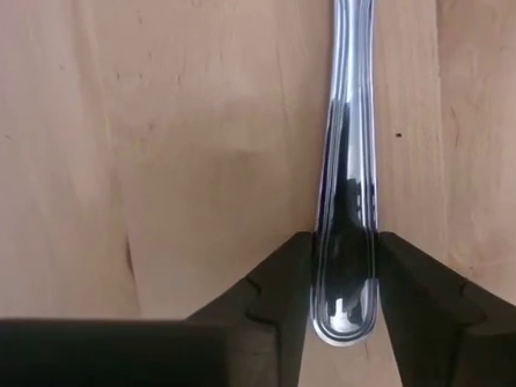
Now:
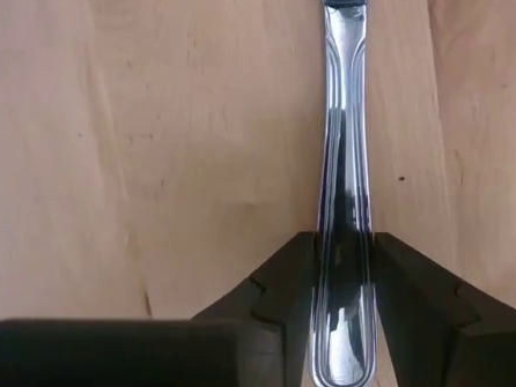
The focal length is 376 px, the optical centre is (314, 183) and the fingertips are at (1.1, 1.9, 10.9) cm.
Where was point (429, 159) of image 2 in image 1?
[427, 117]
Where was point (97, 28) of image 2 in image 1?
out of view
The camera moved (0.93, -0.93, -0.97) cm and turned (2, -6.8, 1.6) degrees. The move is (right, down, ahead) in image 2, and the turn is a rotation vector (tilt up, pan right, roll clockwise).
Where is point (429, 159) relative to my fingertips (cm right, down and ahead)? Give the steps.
Same point in image 1: (427, 117)
Lens distortion: small
With the camera's turn undone = (427, 117) rotated by (-2, 6.8, -1.6) degrees = (475, 124)
Parallax in x = 475 - 429 = 46 px
Pixels from centre = 475 - 314 = 161 px
Depth = (focal length * move right - pixels from centre * move ahead) / parallax = (376 * 0.93 - 161 * (-0.97)) / 46 = (349.68 - (-156.17)) / 46 = 505.85 / 46 = 11.0 cm
Right of the camera = (x - centre x) * depth / focal length = (429 - 314) * 11.0 / 376 = 3.4 cm
Down from the camera = (y - centre y) * depth / focal length = (159 - 183) * 11.0 / 376 = -0.7 cm
Offset = (right, down, depth) - fingertips = (3.4, -0.7, 11.0) - (1.1, 1.9, 10.9) = (2.3, -2.6, 0.1) cm
Between the fingers? no
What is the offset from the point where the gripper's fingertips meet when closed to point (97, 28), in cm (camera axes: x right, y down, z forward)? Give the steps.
Same point in image 1: out of view, so can't triangulate
Depth: about 10.6 cm
Right of the camera = (x - centre x) * depth / focal length = (97 - 314) * 10.6 / 376 = -6.1 cm
Down from the camera = (y - centre y) * depth / focal length = (28 - 183) * 10.6 / 376 = -4.4 cm
Offset = (right, down, depth) - fingertips = (-6.1, -4.4, 10.6) - (1.1, 1.9, 10.9) = (-7.2, -6.3, -0.3) cm
Between the fingers? no
